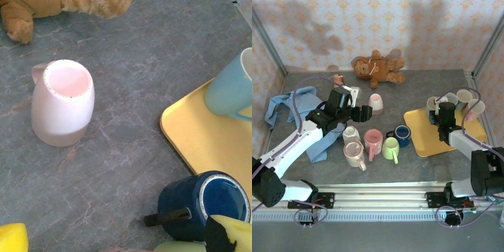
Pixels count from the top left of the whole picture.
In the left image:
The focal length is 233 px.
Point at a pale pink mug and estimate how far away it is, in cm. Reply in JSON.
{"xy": [64, 102], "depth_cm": 24.2}
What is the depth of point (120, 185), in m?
0.33
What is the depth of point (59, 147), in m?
0.33
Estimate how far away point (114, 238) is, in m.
0.30
